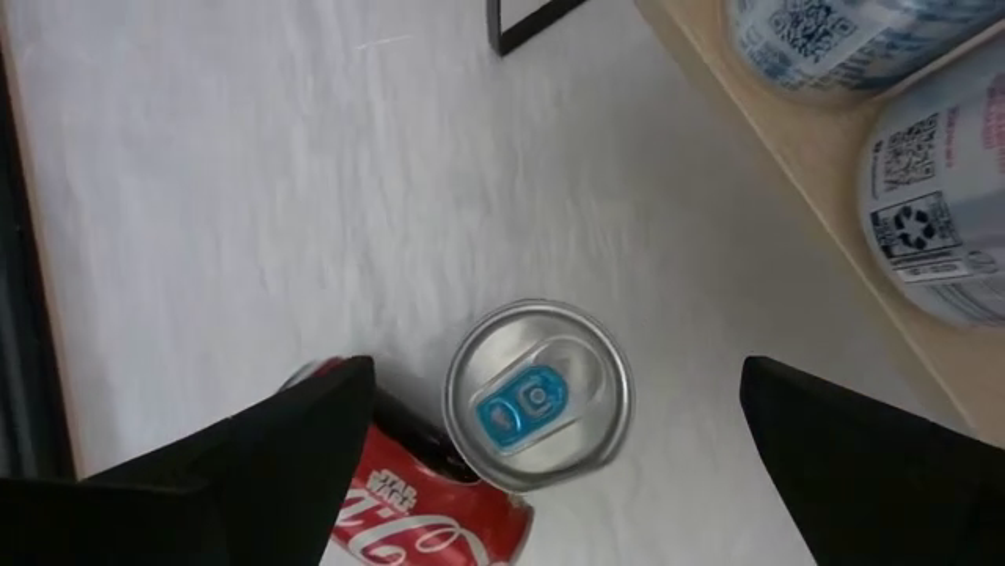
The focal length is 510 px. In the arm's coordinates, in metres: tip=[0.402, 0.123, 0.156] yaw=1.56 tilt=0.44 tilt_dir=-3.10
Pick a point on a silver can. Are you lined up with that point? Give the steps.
Silver can: pixel (539, 395)
Going straight down, the gripper lands at: (547, 368)
Offset right in the picture ~ -0.002 m
Offset up in the picture ~ -0.007 m
Picture right, in the arm's axes = (cos(yaw), sin(yaw)) = (cos(1.56), sin(1.56)) = (0.011, 1.000)
Picture up, in the arm's axes = (-sin(yaw), cos(yaw)) = (-1.000, 0.011)
Move = offset right * picture right + offset up * picture up = -0.002 * (0.011, 1.000) + (-0.007) * (-1.000, 0.011) = (0.007, -0.002) m
Target = tip + move = (0.402, 0.123) + (0.007, -0.002) = (0.409, 0.121) m
Length of the move = sqrt(0.007**2 + (-0.002)**2) = 0.007 m
Lined up (within 0.02 m)? 0.007 < 0.02, so yes
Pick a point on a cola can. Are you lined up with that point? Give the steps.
Cola can: pixel (424, 516)
Going straight down, the gripper lands at: (547, 368)
Offset right in the picture ~ -0.046 m
Offset up in the picture ~ -0.063 m
Picture right, in the arm's axes = (cos(yaw), sin(yaw)) = (cos(1.56), sin(1.56)) = (0.011, 1.000)
Picture up, in the arm's axes = (-sin(yaw), cos(yaw)) = (-1.000, 0.011)
Move = offset right * picture right + offset up * picture up = -0.046 * (0.011, 1.000) + (-0.063) * (-1.000, 0.011) = (0.062, -0.047) m
Target = tip + move = (0.402, 0.123) + (0.062, -0.047) = (0.464, 0.076) m
Length of the move = sqrt(0.062**2 + (-0.047)**2) = 0.078 m
Lined up (within 0.02 m)? 0.078 >= 0.02, so no
